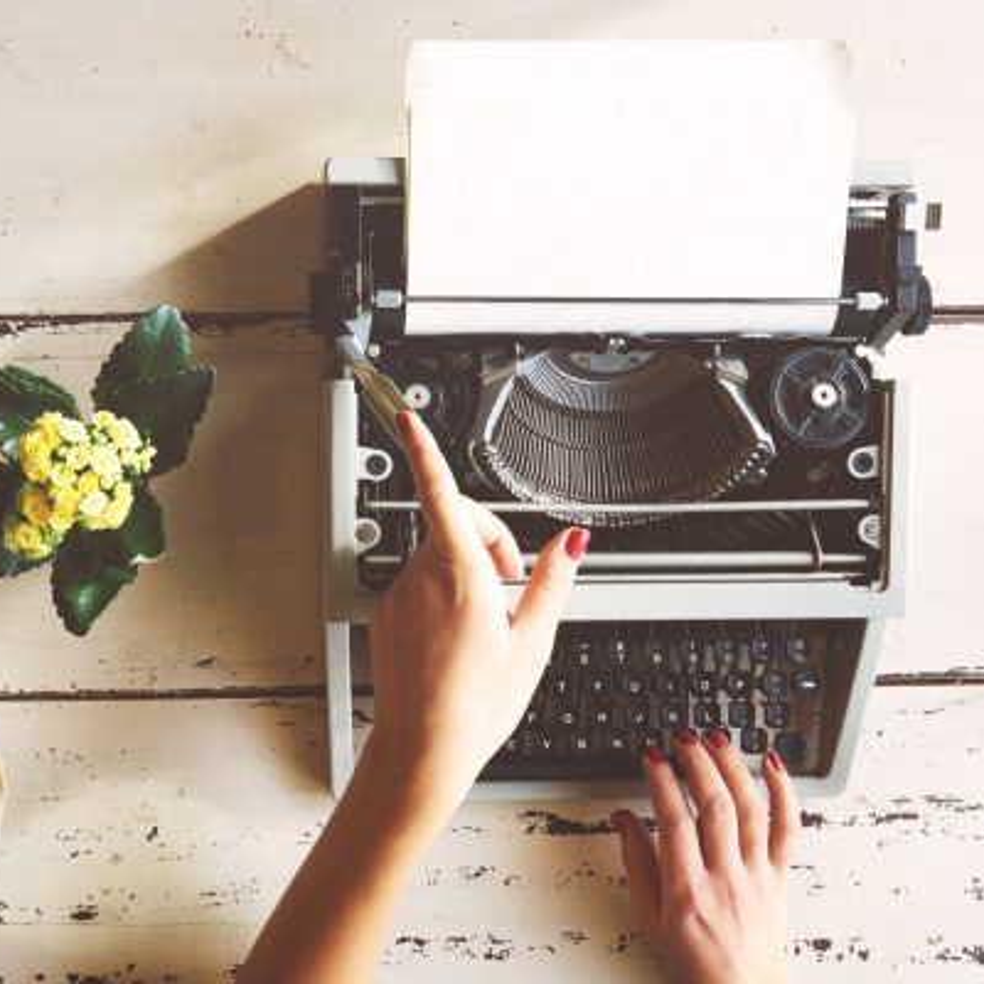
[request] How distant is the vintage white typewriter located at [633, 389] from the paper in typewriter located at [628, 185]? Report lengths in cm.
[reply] roughly 11.7 centimetres
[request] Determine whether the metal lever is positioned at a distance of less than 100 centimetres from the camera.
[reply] yes
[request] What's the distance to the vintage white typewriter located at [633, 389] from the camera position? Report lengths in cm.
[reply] roughly 92.1 centimetres
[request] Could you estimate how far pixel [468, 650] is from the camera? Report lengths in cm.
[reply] roughly 80.2 centimetres
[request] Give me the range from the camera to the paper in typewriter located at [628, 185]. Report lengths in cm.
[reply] roughly 84.9 centimetres
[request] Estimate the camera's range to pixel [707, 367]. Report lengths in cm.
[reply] roughly 89.9 centimetres
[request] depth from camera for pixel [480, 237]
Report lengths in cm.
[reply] roughly 85.3 centimetres
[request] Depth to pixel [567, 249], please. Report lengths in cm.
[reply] roughly 85.6 centimetres
